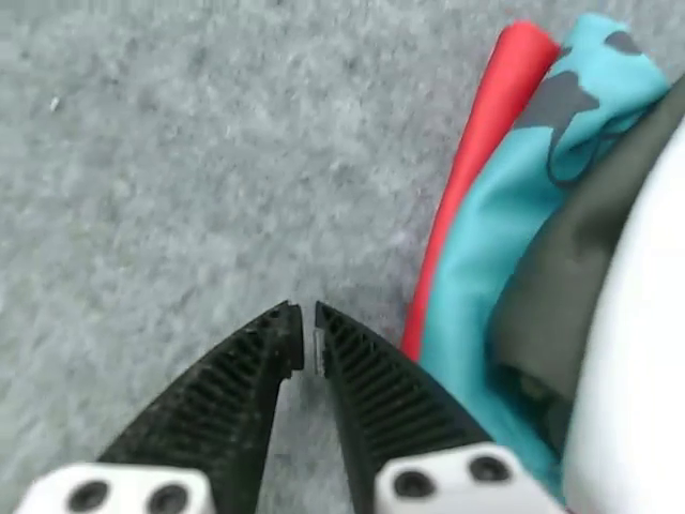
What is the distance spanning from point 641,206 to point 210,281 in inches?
4.43

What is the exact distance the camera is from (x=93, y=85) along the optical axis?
0.136 m

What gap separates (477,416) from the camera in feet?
0.367

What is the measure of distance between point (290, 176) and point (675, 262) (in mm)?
99

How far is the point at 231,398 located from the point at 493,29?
5.65 inches

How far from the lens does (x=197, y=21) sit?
14.3 centimetres

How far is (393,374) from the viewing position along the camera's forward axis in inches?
3.97

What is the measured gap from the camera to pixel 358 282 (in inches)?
5.81

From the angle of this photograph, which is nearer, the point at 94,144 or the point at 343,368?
the point at 343,368

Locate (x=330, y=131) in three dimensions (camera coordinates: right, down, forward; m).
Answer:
(-0.002, -0.036, 0.149)

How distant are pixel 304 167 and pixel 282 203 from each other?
0.013m

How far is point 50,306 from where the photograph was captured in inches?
5.16

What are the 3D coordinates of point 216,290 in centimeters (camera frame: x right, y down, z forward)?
(-3.4, 1.2, 13.9)

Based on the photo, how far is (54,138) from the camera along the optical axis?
0.438ft

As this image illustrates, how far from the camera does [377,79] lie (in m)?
0.153

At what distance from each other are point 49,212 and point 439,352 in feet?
0.360

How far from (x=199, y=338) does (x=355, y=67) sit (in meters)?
0.095

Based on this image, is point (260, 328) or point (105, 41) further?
point (105, 41)

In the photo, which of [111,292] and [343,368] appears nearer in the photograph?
[343,368]

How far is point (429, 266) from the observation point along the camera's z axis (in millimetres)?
141

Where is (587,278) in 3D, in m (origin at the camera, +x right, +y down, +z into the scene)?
(0.058, 0.007, 0.113)
